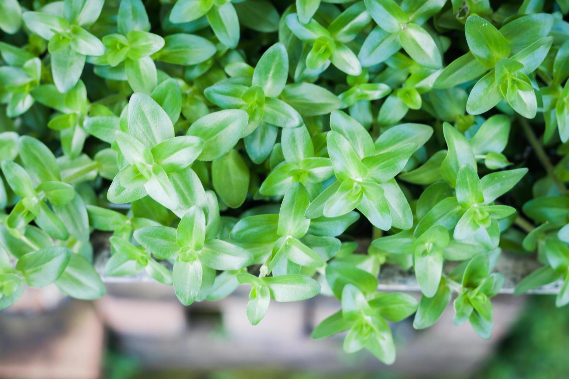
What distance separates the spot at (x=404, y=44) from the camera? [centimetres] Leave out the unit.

24.7

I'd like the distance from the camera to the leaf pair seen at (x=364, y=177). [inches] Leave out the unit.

9.2

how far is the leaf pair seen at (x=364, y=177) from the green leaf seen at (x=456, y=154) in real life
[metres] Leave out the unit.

0.035

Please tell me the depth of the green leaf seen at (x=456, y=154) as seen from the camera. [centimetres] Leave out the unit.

24.7

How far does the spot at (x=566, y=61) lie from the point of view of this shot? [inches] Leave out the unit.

9.9

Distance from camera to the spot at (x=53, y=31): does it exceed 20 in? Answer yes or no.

no

